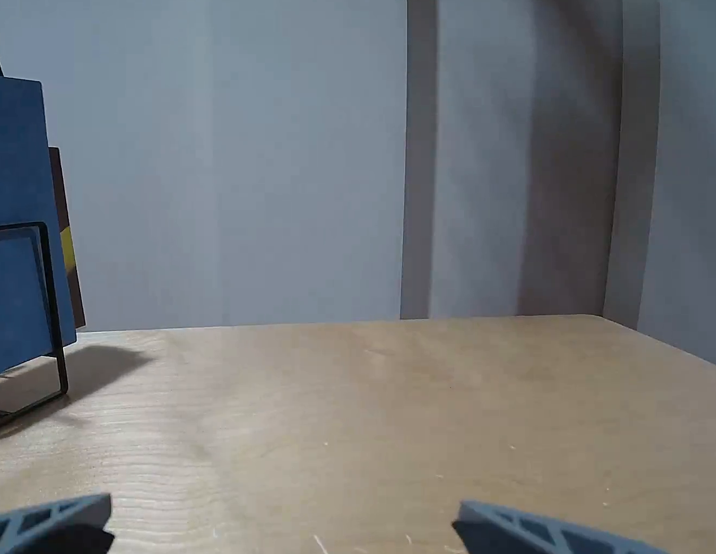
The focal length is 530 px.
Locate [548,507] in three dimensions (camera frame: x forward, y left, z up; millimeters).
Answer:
(267, -102, -118)

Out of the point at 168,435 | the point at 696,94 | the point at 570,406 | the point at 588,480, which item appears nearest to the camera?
the point at 588,480

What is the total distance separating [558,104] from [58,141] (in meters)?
1.523

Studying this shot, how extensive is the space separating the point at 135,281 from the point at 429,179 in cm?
95.2

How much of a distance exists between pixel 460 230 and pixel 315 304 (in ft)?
1.847

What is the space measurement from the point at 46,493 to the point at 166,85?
4.698 ft

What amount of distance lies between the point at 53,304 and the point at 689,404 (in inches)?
20.27

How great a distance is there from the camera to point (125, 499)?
25.4 centimetres

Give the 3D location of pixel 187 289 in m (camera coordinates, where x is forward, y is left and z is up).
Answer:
(1.564, 0.511, -0.025)

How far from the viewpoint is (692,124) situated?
164.8 cm

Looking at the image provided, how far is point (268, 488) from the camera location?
27.5 centimetres

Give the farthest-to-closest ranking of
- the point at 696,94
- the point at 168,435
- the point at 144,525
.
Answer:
the point at 696,94, the point at 168,435, the point at 144,525

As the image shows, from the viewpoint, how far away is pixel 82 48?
4.603 ft

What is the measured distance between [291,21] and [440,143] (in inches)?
22.94

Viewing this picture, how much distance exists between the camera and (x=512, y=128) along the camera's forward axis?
5.673ft

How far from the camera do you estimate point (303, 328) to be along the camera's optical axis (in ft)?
1.987

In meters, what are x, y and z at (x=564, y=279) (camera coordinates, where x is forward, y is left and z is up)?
(1.850, -0.704, -0.002)

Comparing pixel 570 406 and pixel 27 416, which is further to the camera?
pixel 570 406

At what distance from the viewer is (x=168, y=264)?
5.060ft

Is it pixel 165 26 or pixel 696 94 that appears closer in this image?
pixel 165 26

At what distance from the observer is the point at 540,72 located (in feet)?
5.648

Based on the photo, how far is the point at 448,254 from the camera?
5.732ft

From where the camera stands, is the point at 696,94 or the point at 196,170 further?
the point at 696,94
